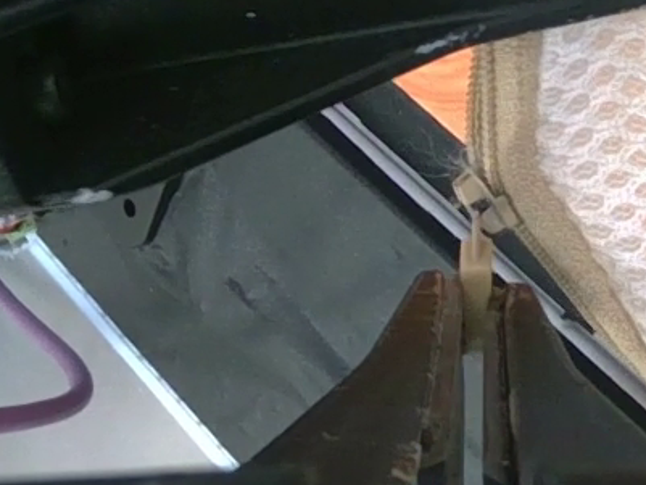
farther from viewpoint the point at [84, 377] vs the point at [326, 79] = point at [84, 377]
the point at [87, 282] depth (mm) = 386
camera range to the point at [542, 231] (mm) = 142
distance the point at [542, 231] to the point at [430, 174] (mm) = 138
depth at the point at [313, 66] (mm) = 116
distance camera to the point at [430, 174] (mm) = 279
